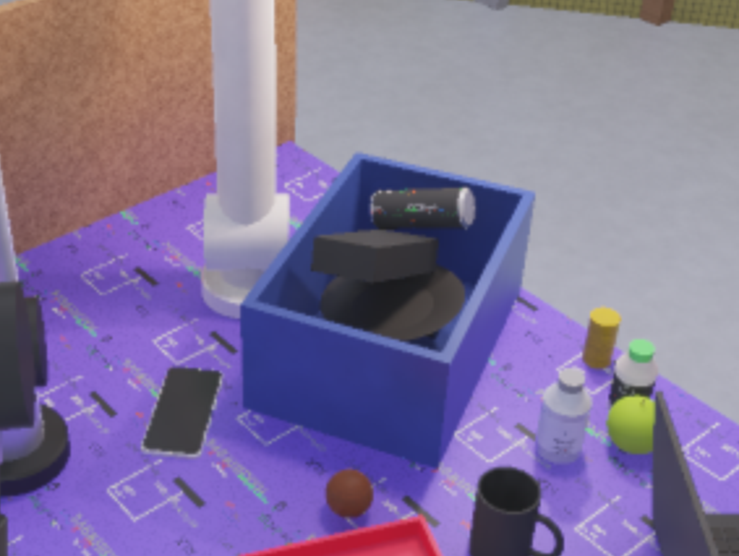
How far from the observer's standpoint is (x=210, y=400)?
4.810 ft

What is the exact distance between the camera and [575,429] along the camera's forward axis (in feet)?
4.55

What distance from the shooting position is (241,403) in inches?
58.15

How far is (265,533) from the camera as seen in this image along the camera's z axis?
1310 millimetres

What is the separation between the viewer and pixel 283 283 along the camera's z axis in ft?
4.77

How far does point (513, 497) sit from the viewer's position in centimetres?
130.1

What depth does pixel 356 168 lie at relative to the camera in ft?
5.34

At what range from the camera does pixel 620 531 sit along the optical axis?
1342 millimetres
